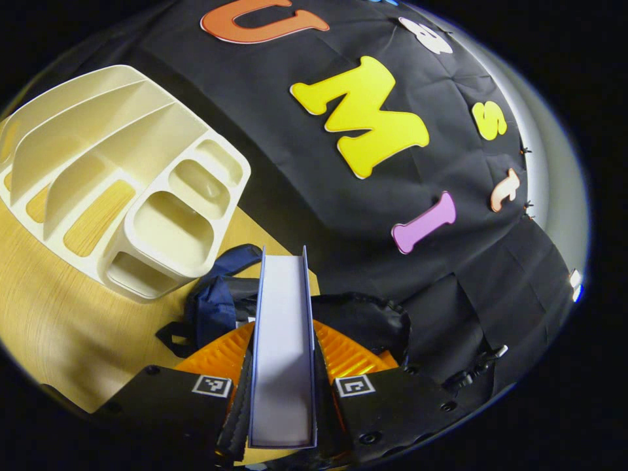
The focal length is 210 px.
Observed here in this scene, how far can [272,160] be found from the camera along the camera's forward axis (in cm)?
49.3

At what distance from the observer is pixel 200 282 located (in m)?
0.297

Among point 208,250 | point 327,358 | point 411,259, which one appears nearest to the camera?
point 327,358

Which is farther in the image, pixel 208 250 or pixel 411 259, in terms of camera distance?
pixel 411 259

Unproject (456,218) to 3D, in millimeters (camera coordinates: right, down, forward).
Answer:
(530, -73, 627)

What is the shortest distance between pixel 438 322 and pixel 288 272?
3.138 ft

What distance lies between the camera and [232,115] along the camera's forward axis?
15.10 inches

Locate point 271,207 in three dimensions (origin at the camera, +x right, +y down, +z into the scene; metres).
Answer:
(-0.123, -0.096, 0.595)

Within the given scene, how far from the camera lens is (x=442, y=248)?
2.236 feet

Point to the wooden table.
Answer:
(33, 314)

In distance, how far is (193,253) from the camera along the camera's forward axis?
0.189 metres

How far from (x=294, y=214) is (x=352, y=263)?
12.31 inches

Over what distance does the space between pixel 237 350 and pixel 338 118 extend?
559 mm

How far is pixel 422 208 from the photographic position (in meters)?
0.625

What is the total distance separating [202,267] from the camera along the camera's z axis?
0.606 ft

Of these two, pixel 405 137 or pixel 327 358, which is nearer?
pixel 327 358

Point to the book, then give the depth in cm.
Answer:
(282,353), 10.0 cm

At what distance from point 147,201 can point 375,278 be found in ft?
2.384

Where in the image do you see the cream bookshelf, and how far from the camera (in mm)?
(124, 176), 233 mm

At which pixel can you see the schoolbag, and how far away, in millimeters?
(222,301), 302 millimeters

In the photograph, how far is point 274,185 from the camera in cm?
54.2
